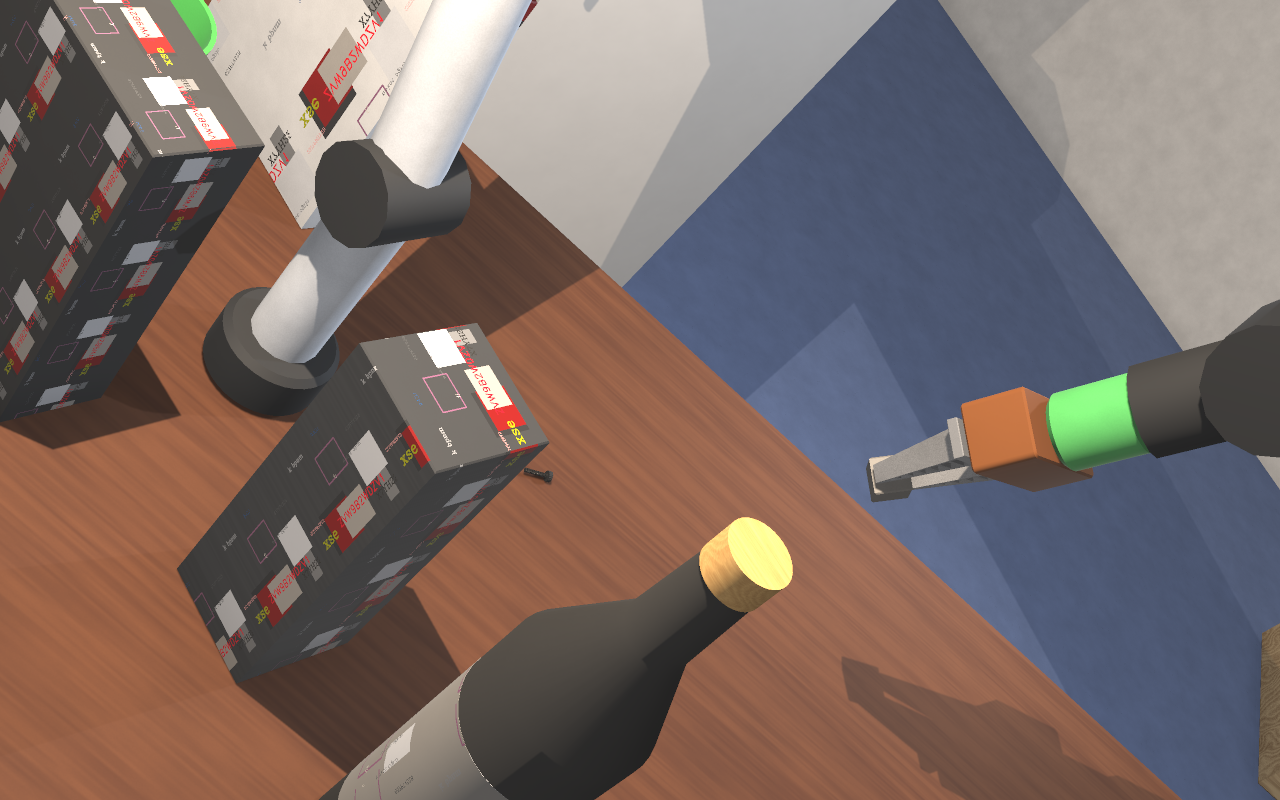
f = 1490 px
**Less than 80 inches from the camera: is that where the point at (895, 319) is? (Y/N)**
N

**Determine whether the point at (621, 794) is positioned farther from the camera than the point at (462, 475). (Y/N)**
Y

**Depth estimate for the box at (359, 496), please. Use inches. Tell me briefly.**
The scene depth at the box at (359, 496) is 25.4 inches.

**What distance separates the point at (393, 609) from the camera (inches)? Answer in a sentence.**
By my estimate, the point at (393, 609) is 32.0 inches from the camera.

